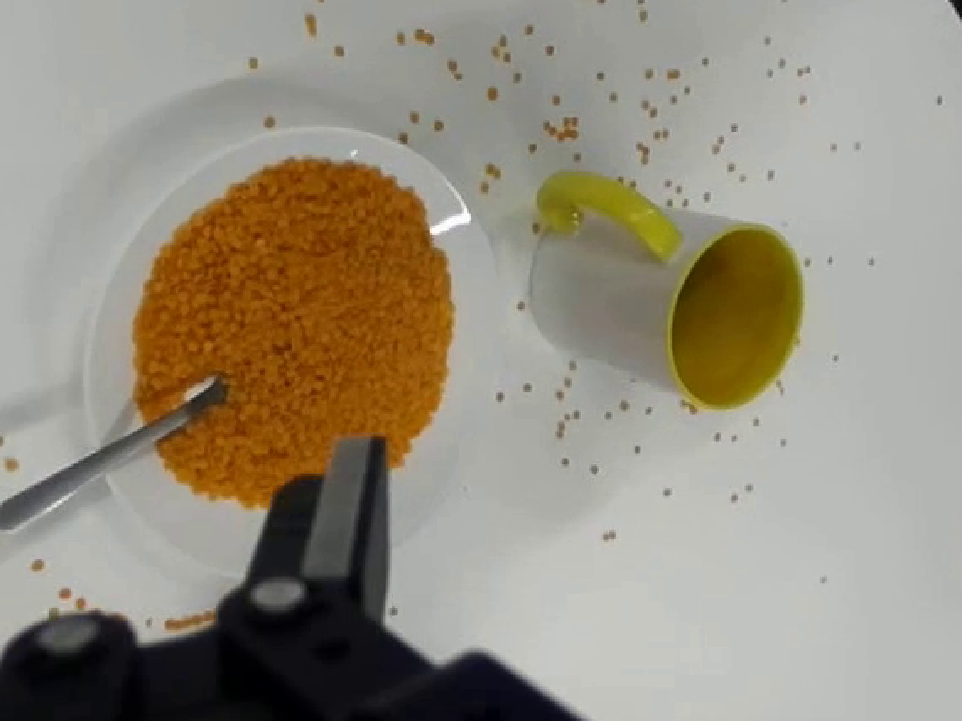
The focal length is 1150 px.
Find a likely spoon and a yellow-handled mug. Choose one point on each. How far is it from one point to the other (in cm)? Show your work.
Likely spoon: pixel (39, 500), depth ≈ 40.8 cm
Yellow-handled mug: pixel (662, 289), depth ≈ 46.9 cm
Gap in the image plane ≈ 24.3 cm
Depth gap = 46.9 - 40.8 = 6.1 cm
Straight-line distance = sqrt(gap in the image plane^2 + depth gap^2) = sqrt(24.3^2 + 6.1^2) = 25.1 cm
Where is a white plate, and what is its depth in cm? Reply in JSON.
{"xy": [205, 525], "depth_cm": 46.2}
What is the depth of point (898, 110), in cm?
67.0
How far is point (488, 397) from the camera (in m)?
0.522
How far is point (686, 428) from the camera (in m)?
0.625
